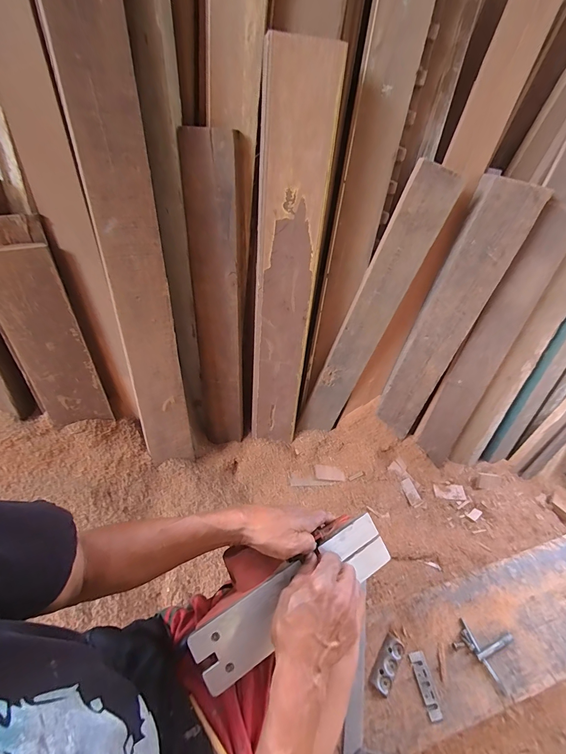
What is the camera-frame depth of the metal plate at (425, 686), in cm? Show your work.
Opposite edges: (414, 651), (437, 722)
Physical span across the view ≈ 12.3 cm
Apparent span = √((437 - 414)² + (722 - 651)²) = 75 px
Focal length ≈ 320 px
Distance = focal length × physical span / apparent span = 320 × 12.3 / 75 = 52.5 cm
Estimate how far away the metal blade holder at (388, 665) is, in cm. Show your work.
Opposite edges: (397, 637), (376, 691)
Physical span across the view ≈ 9.8 cm
Apparent span = √((397 - 376)² + (691 - 637)²) = 58 px
Distance = focal length × physical span / apparent span = 320 × 9.8 / 58 = 54.1 cm
